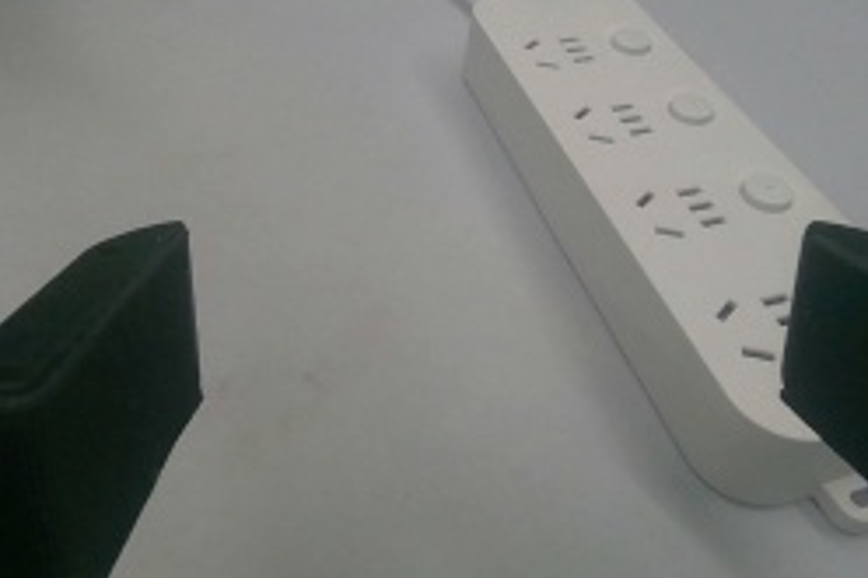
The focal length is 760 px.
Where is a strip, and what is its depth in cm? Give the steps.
Location: (663, 215)
Edges: (600, 310), (812, 186)
Apparent size = sqrt((812 - 600)**2 + (310 - 186)**2) = 246 px
True size ~ 7.2 cm
Depth = focal length * true size / apparent size = 760 * 7.2 / 246 = 22.2 cm
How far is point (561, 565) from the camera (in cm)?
17.2
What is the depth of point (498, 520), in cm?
17.9
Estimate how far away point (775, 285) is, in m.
0.193
